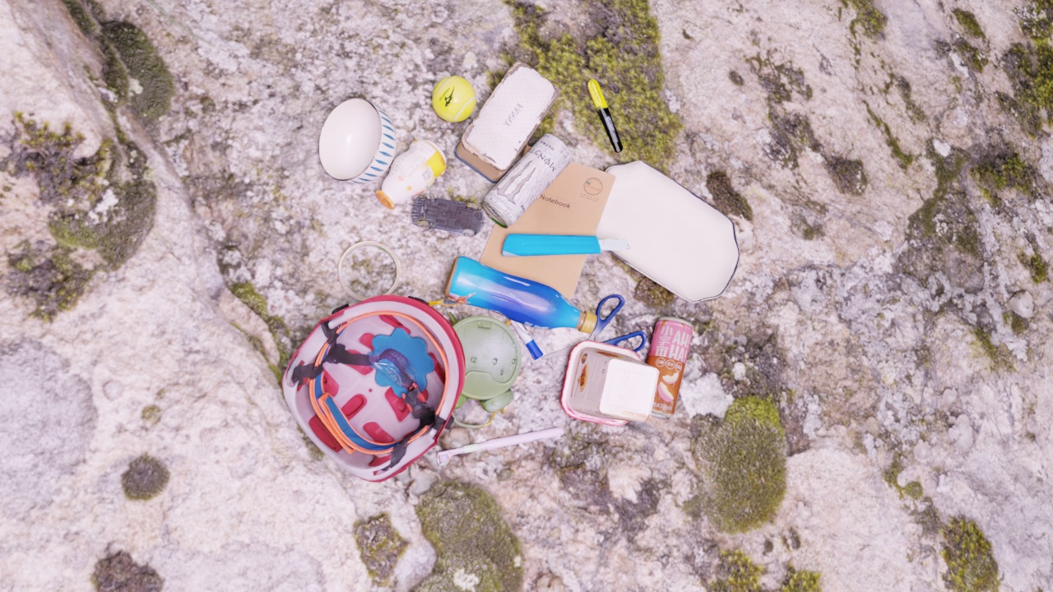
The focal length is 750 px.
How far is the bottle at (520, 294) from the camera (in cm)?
106.9
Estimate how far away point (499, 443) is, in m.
1.06
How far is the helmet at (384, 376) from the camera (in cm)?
96.8
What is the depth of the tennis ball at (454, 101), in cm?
110.6
